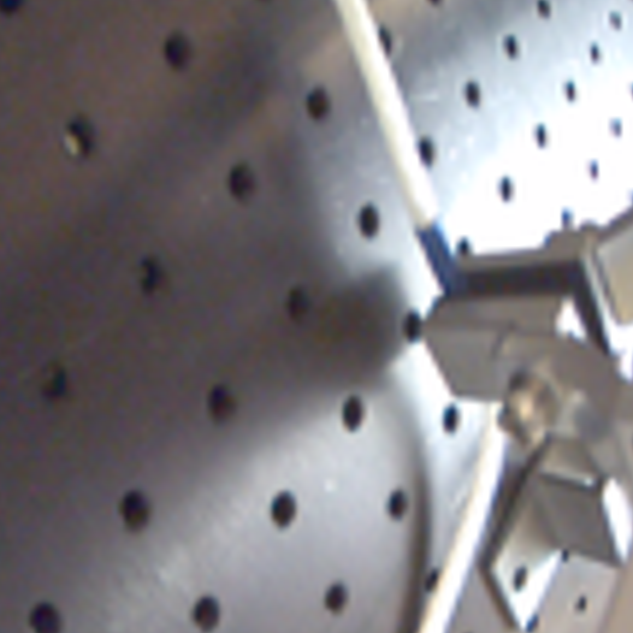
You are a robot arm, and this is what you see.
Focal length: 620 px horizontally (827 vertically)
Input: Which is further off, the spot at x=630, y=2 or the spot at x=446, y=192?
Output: The spot at x=630, y=2 is further away.
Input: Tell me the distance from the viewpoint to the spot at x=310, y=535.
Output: Close to 14.1 centimetres.
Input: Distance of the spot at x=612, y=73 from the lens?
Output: The depth is 21.9 centimetres.
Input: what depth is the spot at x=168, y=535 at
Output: I'd estimate 12.1 centimetres.
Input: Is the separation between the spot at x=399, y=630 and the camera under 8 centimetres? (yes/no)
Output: no
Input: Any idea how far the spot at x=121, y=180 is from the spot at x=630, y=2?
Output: Estimated: 22.2 centimetres.
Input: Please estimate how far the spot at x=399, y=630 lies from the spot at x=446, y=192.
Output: They're about 9.0 centimetres apart.
